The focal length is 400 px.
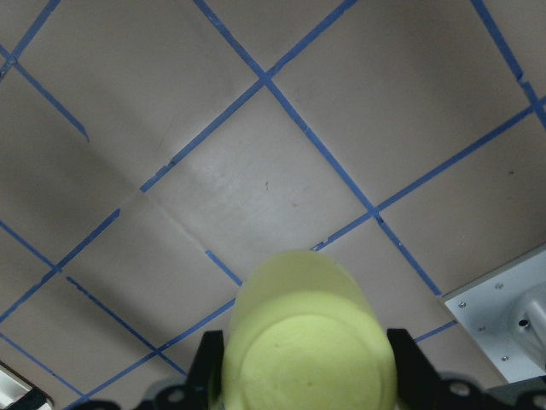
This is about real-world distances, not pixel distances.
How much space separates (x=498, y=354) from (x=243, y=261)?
44.8cm

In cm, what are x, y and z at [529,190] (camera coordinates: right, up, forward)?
(34.5, 2.0, 53.6)

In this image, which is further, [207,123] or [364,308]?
[207,123]

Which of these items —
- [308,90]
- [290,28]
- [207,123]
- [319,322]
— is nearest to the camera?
[319,322]

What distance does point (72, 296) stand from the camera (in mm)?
710

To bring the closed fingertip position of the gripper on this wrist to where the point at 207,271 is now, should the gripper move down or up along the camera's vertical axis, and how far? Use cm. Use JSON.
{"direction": "down", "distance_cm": 5.1}

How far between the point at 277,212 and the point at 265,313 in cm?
44.8

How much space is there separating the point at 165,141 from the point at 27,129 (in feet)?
0.66

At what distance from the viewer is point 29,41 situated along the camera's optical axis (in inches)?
20.03

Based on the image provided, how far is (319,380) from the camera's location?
0.13 m

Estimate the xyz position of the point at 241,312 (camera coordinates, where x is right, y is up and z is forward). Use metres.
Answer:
(-0.013, -0.041, 0.154)

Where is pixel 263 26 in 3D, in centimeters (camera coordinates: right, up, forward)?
(-1.4, 21.3, 47.5)

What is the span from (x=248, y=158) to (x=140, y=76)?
0.18 metres

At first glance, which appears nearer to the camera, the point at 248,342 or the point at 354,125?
the point at 248,342

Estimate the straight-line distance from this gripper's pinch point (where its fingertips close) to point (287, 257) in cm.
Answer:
4.0

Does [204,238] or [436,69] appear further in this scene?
[204,238]

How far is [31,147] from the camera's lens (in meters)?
0.58

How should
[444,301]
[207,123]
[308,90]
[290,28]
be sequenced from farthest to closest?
[444,301]
[207,123]
[308,90]
[290,28]

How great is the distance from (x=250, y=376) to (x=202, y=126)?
1.473 feet

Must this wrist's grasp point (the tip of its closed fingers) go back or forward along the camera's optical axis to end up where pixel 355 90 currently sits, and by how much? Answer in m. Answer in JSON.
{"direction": "forward", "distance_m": 0.339}

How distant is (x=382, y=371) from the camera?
13.1 centimetres

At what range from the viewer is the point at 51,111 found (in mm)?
550

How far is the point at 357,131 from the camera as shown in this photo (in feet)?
1.72

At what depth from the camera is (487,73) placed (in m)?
0.47

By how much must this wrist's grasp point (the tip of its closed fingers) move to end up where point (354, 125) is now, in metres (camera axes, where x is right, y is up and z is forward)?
(0.092, 0.162, 0.359)

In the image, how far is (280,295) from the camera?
150 mm

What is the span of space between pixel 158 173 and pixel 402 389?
507 millimetres
